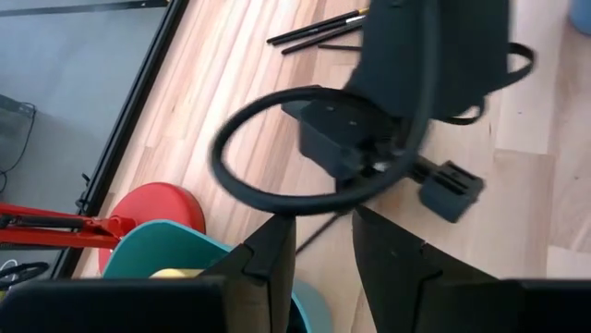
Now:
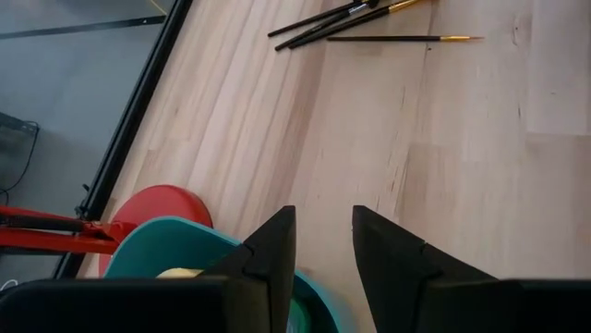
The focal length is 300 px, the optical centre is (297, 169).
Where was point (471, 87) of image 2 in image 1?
hidden
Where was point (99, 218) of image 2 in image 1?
[97, 213]
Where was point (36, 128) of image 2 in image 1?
[33, 110]
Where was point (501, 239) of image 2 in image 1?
[465, 246]
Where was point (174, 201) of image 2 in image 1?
[168, 199]
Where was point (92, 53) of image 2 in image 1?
[90, 35]
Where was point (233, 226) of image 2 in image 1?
[223, 224]
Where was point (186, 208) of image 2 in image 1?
[180, 206]
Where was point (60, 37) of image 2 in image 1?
[57, 18]
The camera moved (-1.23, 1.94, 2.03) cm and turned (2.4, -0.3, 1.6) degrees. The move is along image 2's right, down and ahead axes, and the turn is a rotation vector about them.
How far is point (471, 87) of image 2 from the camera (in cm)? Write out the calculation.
Match in image 1: hidden, so can't triangulate
Estimated depth ~ 28.8 cm
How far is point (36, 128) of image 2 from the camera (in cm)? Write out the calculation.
Match in image 1: (33, 110)
Lens distortion: small
Without the rotation = (33, 110) rotated by (-2.4, 0.3, -1.6) degrees = (36, 130)
Disparity in y = 130 - 128 = 2 px, too small to triangulate
Estimated depth ~ 216.5 cm
